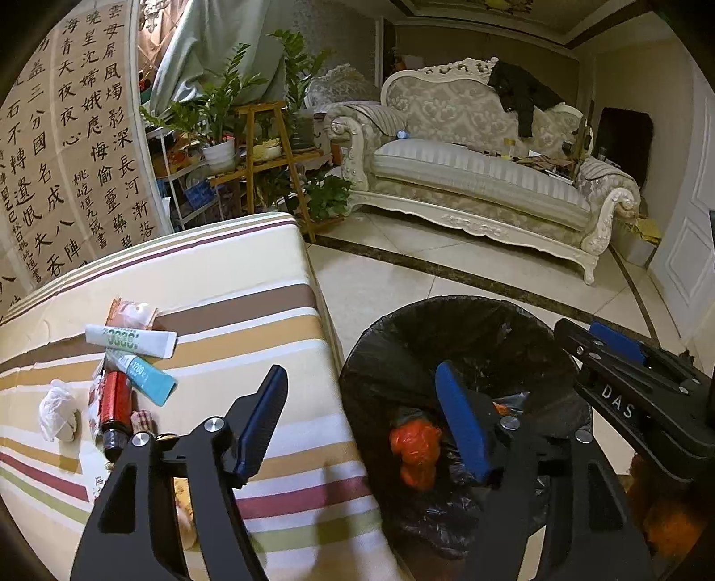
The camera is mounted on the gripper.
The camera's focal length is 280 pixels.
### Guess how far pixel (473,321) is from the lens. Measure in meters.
About 0.325 m

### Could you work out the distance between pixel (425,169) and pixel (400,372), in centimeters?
About 126.8 cm

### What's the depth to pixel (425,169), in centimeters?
About 126.8 cm

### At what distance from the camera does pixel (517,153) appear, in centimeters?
About 139.2 cm

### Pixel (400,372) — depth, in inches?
About 11.5 in

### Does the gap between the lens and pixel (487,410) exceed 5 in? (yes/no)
No

